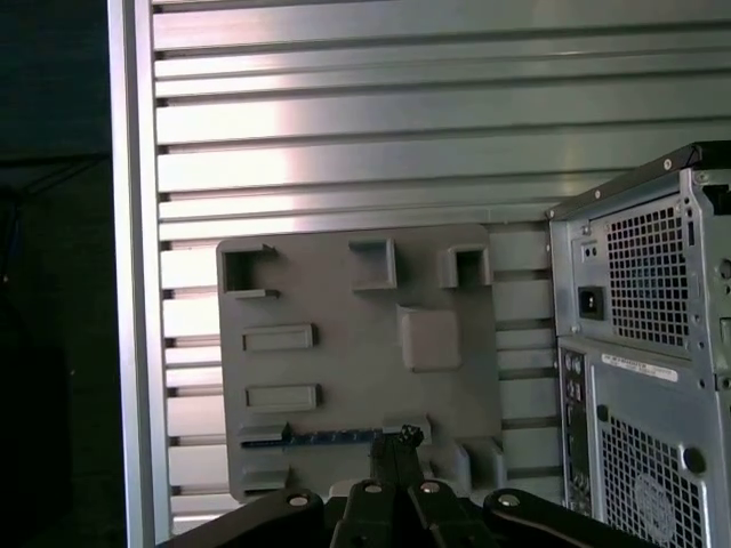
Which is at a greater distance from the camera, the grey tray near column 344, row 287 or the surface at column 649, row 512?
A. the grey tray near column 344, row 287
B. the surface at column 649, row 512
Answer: A. the grey tray near column 344, row 287
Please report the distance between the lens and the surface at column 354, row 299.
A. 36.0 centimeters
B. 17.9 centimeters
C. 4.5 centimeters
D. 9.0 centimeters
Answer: A. 36.0 centimeters
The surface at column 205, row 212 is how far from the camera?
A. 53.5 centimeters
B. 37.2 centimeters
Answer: B. 37.2 centimeters
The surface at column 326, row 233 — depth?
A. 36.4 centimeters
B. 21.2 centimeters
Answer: A. 36.4 centimeters
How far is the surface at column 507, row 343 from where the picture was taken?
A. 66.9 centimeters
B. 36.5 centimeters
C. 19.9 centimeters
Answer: B. 36.5 centimeters
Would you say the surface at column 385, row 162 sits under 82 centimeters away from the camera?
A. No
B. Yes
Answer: B. Yes
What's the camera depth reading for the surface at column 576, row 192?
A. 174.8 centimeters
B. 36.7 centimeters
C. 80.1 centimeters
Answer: B. 36.7 centimeters
